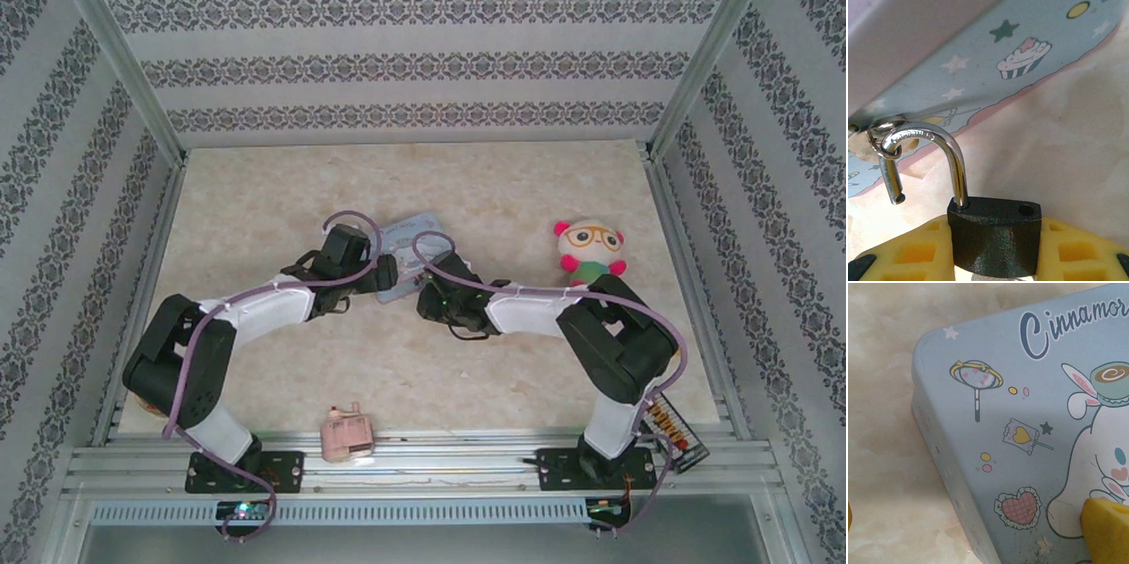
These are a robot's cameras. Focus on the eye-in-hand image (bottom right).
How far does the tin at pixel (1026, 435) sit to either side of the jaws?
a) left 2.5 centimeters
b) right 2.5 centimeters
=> b)
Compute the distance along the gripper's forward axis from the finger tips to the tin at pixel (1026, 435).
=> 1.4 centimeters
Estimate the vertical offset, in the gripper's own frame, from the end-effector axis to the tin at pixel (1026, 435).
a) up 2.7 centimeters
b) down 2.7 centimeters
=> a)
